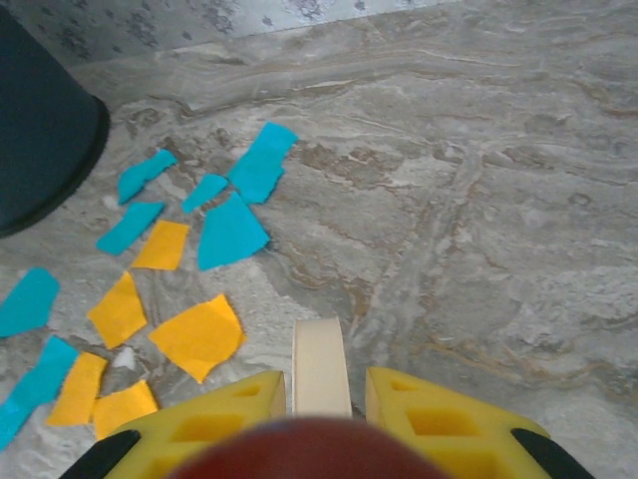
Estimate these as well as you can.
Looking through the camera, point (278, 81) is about 0.440 m away.
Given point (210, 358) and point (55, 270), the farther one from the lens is point (55, 270).
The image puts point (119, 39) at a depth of 0.531 m.
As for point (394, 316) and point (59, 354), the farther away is point (59, 354).
